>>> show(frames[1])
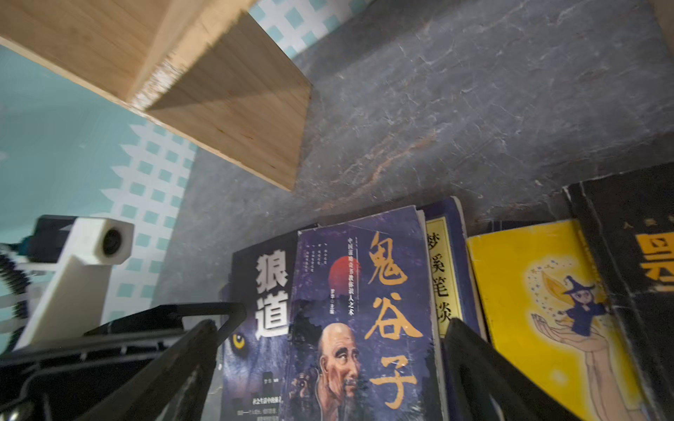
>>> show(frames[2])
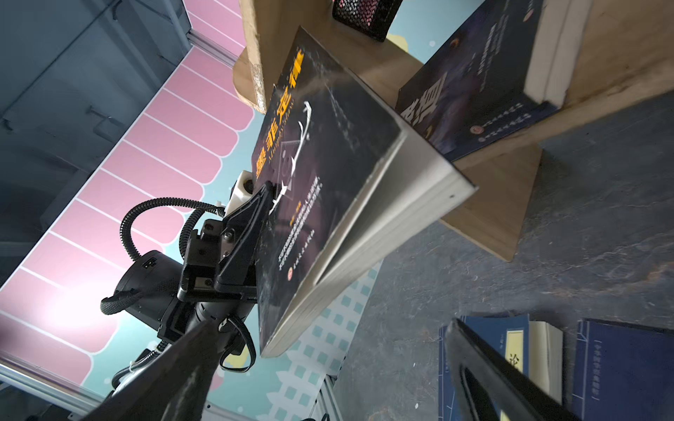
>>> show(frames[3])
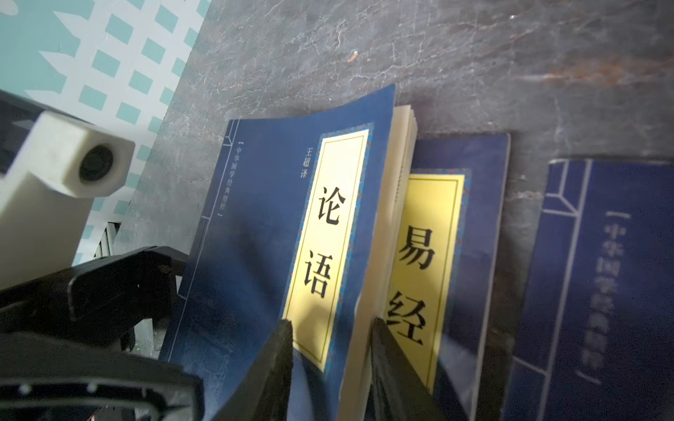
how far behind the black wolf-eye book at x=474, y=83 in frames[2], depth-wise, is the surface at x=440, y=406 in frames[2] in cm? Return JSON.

{"answer_cm": 15.9}

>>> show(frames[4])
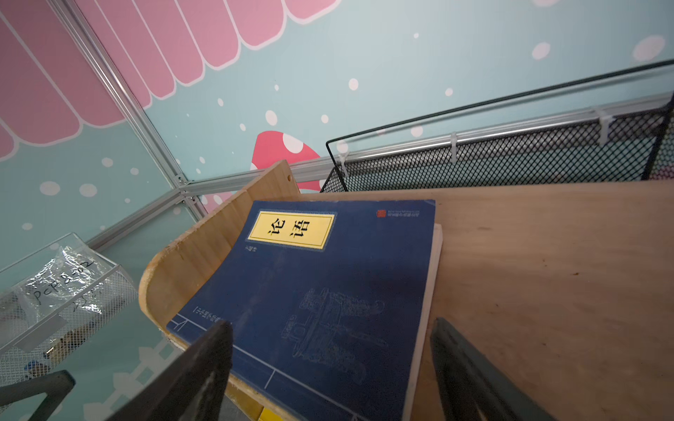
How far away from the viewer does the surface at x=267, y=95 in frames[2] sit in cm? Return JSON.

{"answer_cm": 28.6}

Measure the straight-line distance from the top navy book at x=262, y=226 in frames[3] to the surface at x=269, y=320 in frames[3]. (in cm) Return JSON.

{"answer_cm": 4.6}

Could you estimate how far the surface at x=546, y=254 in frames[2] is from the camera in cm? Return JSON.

{"answer_cm": 31.7}

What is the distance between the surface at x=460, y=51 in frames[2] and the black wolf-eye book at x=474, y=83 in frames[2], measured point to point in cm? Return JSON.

{"answer_cm": 7.2}

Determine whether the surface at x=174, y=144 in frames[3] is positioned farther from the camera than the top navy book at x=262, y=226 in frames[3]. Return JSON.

{"answer": true}

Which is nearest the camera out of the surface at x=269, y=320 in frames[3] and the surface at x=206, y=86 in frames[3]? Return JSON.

{"answer": "surface at x=269, y=320 in frames[3]"}

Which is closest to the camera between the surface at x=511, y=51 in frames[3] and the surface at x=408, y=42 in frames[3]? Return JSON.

{"answer": "surface at x=511, y=51 in frames[3]"}

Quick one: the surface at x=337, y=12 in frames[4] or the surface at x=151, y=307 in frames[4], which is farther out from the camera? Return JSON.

{"answer": "surface at x=337, y=12 in frames[4]"}

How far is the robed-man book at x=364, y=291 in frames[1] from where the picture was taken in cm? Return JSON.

{"answer_cm": 21.9}

